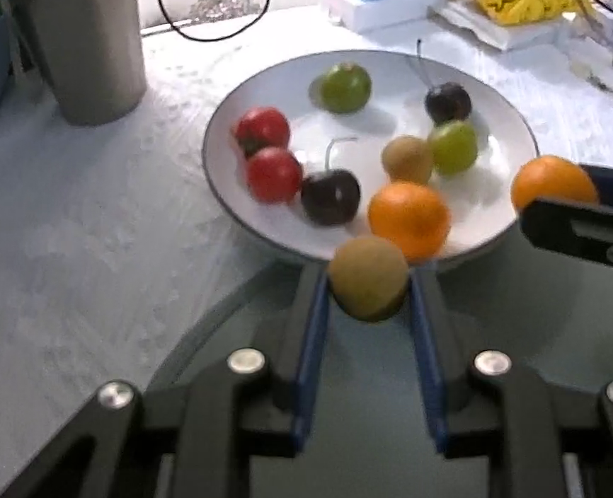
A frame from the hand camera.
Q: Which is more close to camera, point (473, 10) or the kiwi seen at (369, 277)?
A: The kiwi seen at (369, 277).
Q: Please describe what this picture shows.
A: A gripper holds a round brown item in front of a white plate of small colourful fruits, while a second gripper at the right holds an orange one.
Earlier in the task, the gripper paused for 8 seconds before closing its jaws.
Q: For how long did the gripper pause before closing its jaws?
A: 8 seconds
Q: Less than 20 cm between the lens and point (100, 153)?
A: No.
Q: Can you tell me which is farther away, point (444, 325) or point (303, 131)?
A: Point (303, 131).
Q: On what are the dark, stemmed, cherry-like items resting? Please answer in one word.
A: Plate
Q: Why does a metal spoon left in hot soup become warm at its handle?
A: Heat travels along the metal by conduction.
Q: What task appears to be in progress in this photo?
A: A gripper is moving small round fruits to or from a plate.
